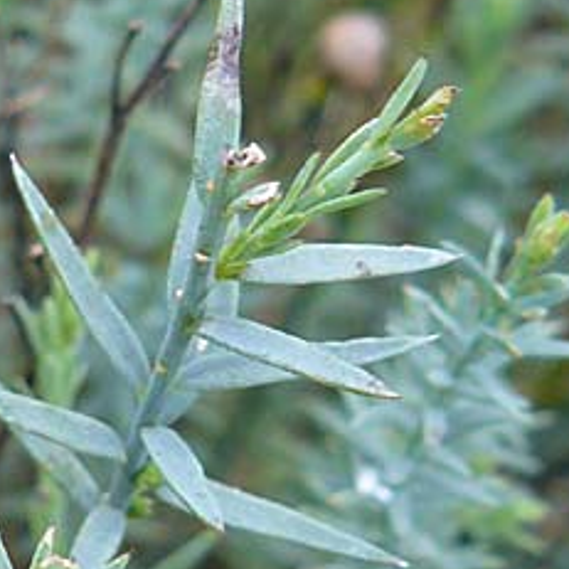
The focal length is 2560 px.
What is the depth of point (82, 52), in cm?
22.3
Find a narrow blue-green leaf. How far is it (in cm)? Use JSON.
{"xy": [213, 126], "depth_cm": 12.5}
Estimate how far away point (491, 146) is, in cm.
22.8
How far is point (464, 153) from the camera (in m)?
0.224
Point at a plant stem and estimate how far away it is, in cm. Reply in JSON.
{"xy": [195, 8], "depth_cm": 16.2}
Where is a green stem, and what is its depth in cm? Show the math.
Pixel: (176, 336)
Edge pixels: (117, 506), (225, 171)
Size in the image = sqrt((225 - 117)**2 + (506 - 171)**2) = 352 px
Actual size ~ 1.8 cm
Depth = focal length * actual size / size in the image = 2560 * 1.8 / 352 = 13.1 cm
